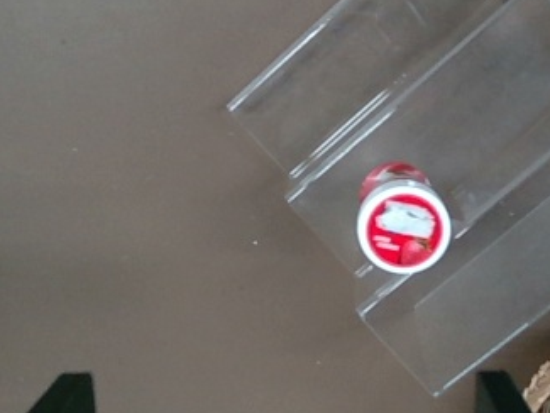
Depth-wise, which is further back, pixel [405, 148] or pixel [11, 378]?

Pixel [11, 378]

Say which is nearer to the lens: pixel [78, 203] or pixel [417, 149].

Pixel [417, 149]

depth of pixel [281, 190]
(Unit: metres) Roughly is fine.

~0.56 m

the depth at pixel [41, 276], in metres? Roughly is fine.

~0.61 m

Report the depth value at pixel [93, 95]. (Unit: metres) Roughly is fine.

~0.56 m

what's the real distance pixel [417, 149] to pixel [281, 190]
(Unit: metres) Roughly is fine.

~0.14 m

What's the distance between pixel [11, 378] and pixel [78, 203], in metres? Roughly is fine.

~0.19 m

